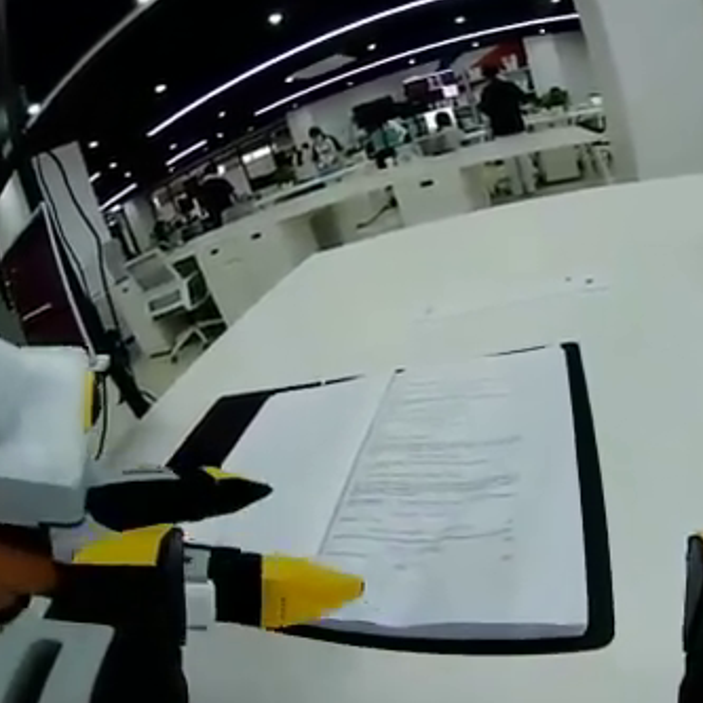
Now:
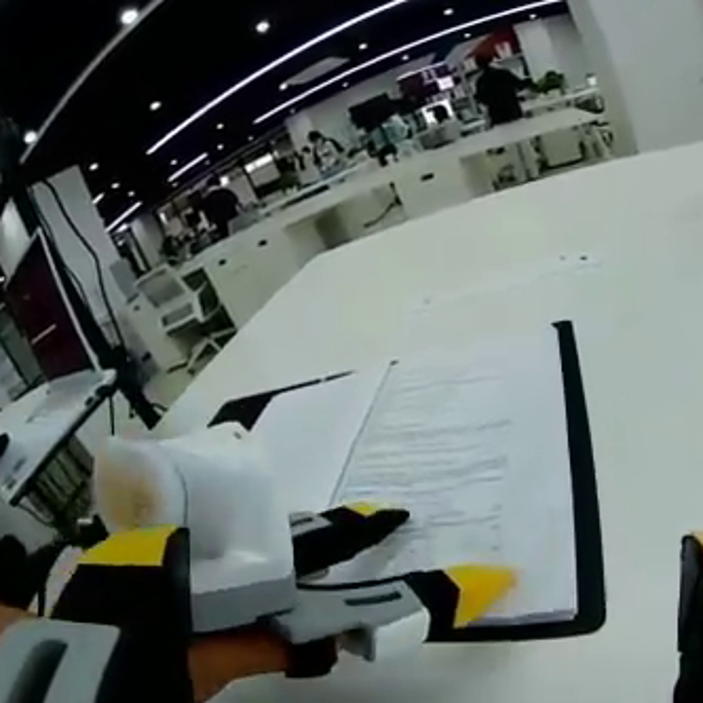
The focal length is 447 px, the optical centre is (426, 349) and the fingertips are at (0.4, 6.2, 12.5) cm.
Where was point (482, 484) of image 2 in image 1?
[493, 500]
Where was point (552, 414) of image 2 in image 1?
[560, 434]
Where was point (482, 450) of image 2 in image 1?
[491, 465]
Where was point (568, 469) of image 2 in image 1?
[578, 489]
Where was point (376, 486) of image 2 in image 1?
[382, 494]
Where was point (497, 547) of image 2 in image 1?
[507, 562]
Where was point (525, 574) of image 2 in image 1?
[535, 589]
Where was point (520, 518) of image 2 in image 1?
[530, 534]
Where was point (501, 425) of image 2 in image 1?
[511, 441]
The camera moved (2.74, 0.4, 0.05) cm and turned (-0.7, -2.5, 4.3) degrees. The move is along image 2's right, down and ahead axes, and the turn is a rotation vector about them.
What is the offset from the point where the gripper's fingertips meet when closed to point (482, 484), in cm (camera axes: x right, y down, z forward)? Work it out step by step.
In image 1: (493, 500)
Lens distortion: small
Without the rotation = (493, 500) rotated by (0.7, 2.5, -4.3) degrees = (524, 489)
Shift in x = 524 - 482 = 42 px
Pixels from centre = 524 - 426 = 98 px
Depth = (focal length × move right - pixels from centre × move ahead) / shift = (447 × 2.74 - 98 × 0.05) / 42 = (1224.78 - 4.9) / 42 = 1219.88 / 42 = 29.0 cm
Right of the camera ≈ 3.7 cm
Down from the camera ≈ 9.1 cm
From the fingertips = (right, down, depth) - fingertips = (3.7, 9.1, 29.0) - (0.4, 6.2, 12.5) = (3.3, 2.9, 16.5) cm
Is that point where the fingertips would close? no
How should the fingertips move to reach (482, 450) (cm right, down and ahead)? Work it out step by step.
In image 1: (491, 465)
Lens distortion: small
Without the rotation = (491, 465) rotated by (0.7, 2.5, -4.3) degrees = (519, 454)
Shift in x = 519 - 482 = 37 px
Pixels from centre = 519 - 426 = 93 px
Depth = (focal length × move right - pixels from centre × move ahead) / shift = (447 × 2.74 - 93 × 0.05) / 37 = (1224.78 - 4.65) / 37 = 1220.13 / 37 = 33.0 cm
Right of the camera ≈ 4.2 cm
Down from the camera ≈ 7.6 cm
From the fingertips = (right, down, depth) - fingertips = (4.2, 7.6, 33.0) - (0.4, 6.2, 12.5) = (3.8, 1.4, 20.5) cm
Is that point where the fingertips would close? no
